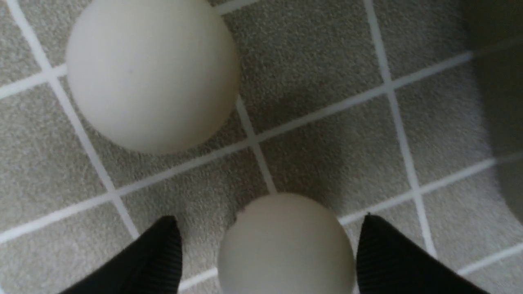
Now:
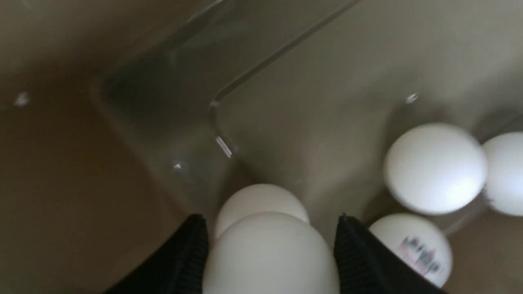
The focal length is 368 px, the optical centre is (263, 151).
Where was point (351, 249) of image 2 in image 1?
on the gripper
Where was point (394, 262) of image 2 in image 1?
on the gripper
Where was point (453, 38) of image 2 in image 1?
out of view
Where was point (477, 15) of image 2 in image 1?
out of view
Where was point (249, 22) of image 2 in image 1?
out of view
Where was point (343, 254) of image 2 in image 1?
on the gripper
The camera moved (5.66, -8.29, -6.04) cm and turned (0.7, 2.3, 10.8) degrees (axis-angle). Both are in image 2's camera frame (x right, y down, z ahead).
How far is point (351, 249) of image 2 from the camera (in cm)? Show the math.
Same point in image 1: it moves with the camera, so can't triangulate
Depth by eye ≈ 9.8 cm
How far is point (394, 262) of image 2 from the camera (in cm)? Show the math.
Same point in image 1: it moves with the camera, so can't triangulate
Depth by eye ≈ 8.7 cm
